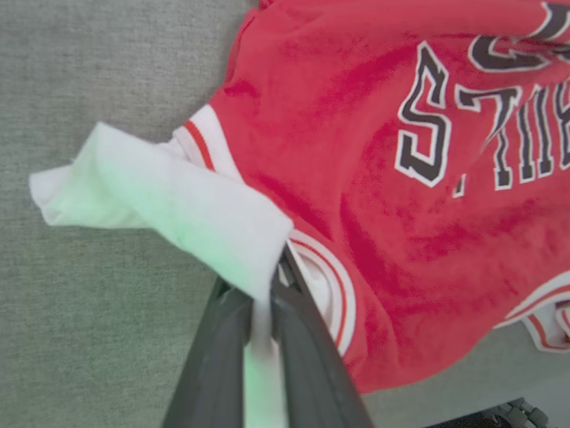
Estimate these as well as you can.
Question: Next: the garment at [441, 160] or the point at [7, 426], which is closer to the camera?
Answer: The point at [7, 426] is closer.

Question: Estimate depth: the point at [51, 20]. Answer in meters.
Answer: It's roughly 0.113 meters from the lens.

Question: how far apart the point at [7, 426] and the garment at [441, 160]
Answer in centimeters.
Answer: I get 22.0 centimeters.

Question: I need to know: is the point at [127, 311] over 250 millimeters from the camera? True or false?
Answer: false

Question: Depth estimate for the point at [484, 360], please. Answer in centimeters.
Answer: 21.5 centimeters from the camera.

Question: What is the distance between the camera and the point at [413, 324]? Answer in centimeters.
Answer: Somewhere near 15.8 centimeters.

